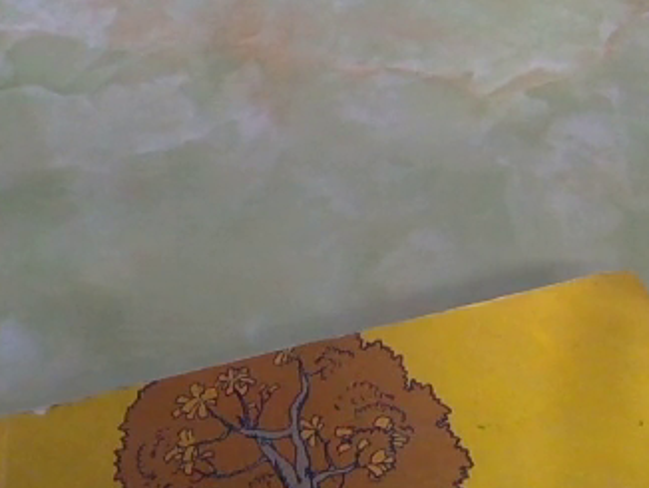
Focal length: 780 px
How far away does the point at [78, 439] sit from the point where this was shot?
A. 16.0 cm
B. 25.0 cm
A
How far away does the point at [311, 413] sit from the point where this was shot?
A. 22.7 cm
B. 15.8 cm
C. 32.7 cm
B
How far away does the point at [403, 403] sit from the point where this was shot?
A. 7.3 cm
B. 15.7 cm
B
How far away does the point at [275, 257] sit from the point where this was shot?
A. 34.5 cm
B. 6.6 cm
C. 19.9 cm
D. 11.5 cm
C
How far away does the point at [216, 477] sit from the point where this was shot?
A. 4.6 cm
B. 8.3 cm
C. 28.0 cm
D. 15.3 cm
D
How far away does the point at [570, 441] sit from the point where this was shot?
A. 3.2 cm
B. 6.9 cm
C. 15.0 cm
C
